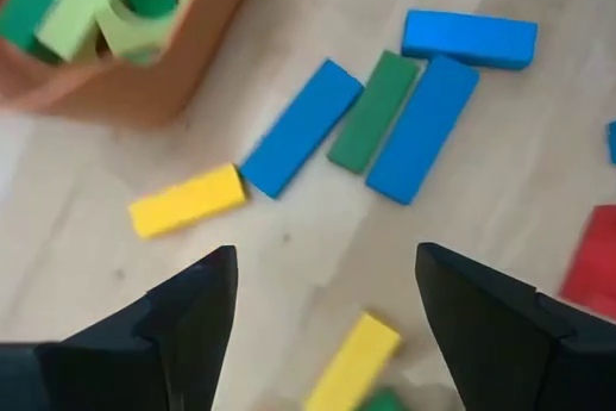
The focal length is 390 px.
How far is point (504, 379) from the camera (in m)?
0.069
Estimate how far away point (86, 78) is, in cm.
17.3
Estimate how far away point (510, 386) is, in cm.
6.7
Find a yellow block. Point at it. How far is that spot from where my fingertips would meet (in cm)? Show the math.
Where the fingertips would meet: pixel (324, 267), depth ≈ 11.0 cm
Yellow block: pixel (371, 343), depth ≈ 22.9 cm
Ahead = object depth - fingertip depth = 22.9 - 11.0 = 11.9 cm
Right of the fingertips ≈ 3.9 cm
Down from the fingertips ≈ 6.6 cm
Straight-line distance = √(ahead² + right² + down²) = √(11.9² + 3.9² + 6.6²) = 14.2 cm
